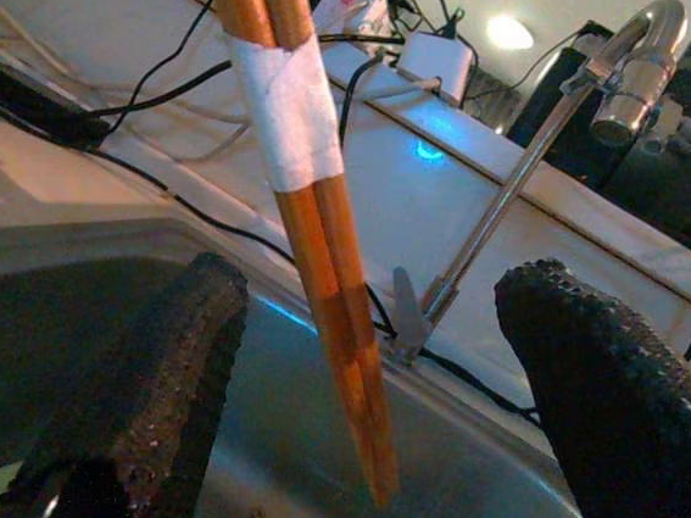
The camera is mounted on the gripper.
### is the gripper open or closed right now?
it's open

### closer to camera: pixel (300,138) or pixel (538,234)?
pixel (300,138)

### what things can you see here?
there's a pair of wooden sticks with a white wrap, a metal sink, a silver faucet, several cables, a white plug or adapter and two black gripper fingers.

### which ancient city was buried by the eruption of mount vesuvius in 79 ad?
pompeii

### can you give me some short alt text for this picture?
a robot gripper's view of a wooden pair of sticks in a white paper band, hanging over a metal sink.

